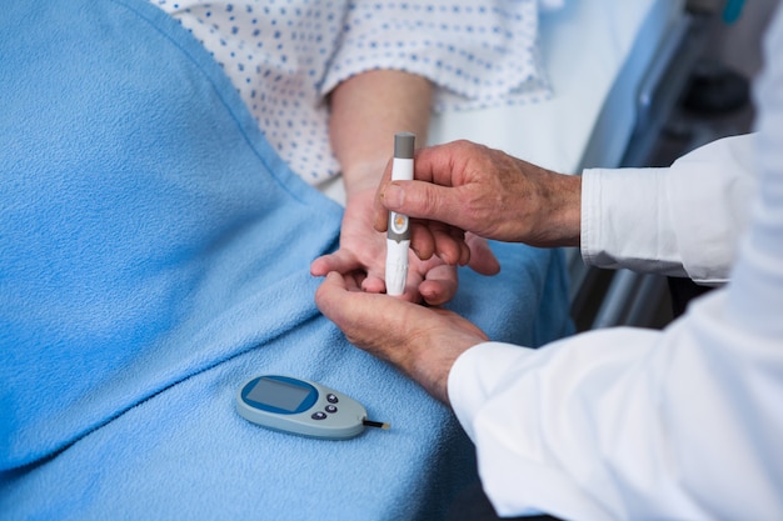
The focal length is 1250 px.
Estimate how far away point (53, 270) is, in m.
0.882
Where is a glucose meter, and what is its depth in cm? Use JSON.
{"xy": [302, 407], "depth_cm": 84.9}
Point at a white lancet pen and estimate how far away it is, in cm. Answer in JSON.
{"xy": [398, 219], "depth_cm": 91.5}
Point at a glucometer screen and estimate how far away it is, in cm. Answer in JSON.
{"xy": [278, 394], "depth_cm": 85.9}
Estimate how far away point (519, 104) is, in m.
1.211
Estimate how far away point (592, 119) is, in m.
1.183
